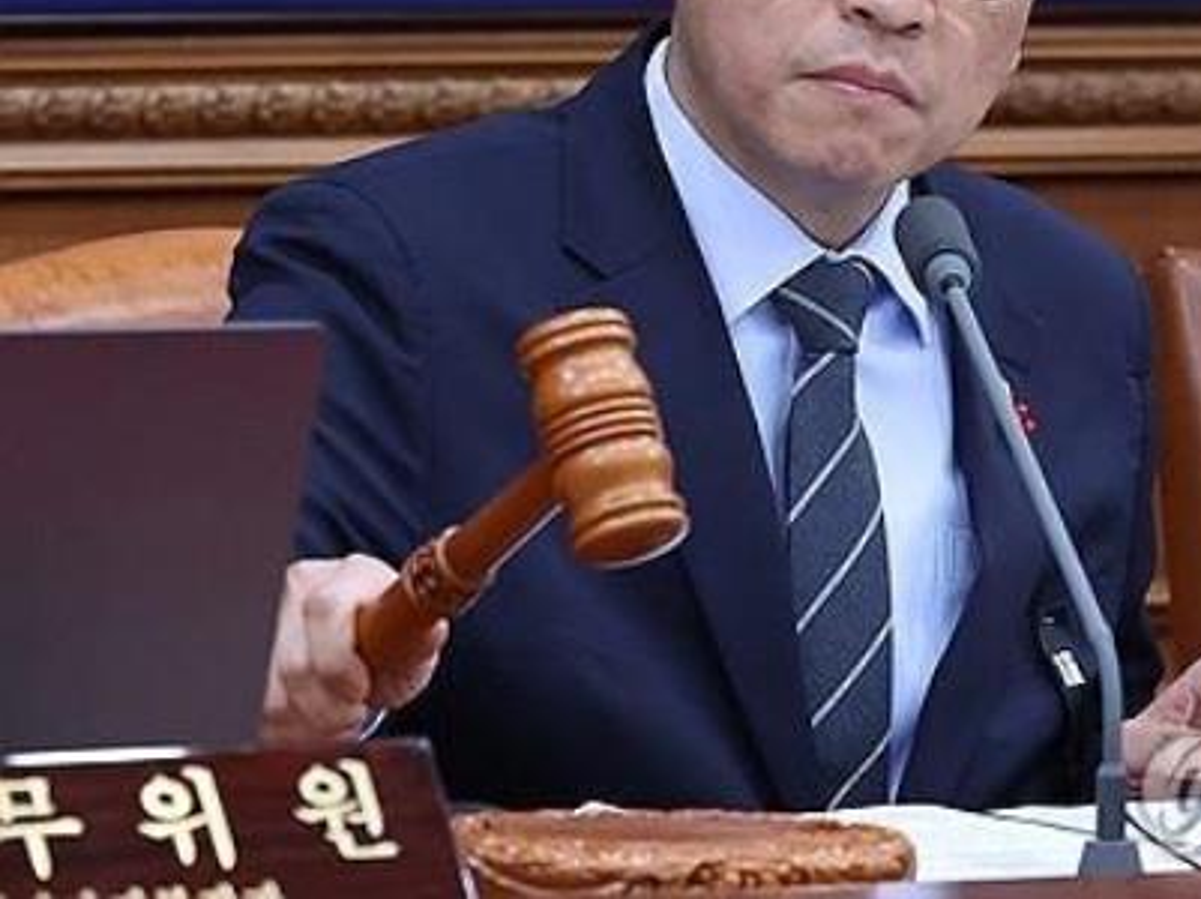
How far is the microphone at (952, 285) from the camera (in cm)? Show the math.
Edge pixels: (934, 193), (1132, 877)
Real size parallel to the image plane ≈ 29.0 cm
Size in pixels = √((1132 - 934)² + (877 - 193)²) = 712 px
Focal length ≈ 13460 px
Depth = focal length × real size / size in pixels = 13460 × 29.0 / 712 = 548.2 cm
